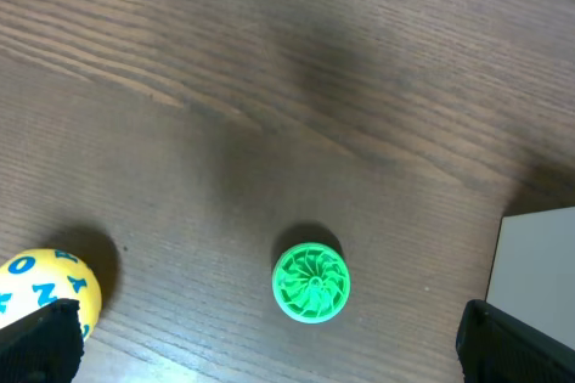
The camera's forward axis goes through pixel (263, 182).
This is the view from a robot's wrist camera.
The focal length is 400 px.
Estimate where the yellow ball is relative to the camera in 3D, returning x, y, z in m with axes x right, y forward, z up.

(-0.123, 0.219, -0.053)

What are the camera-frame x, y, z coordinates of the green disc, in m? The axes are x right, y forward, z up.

(0.031, 0.257, -0.062)

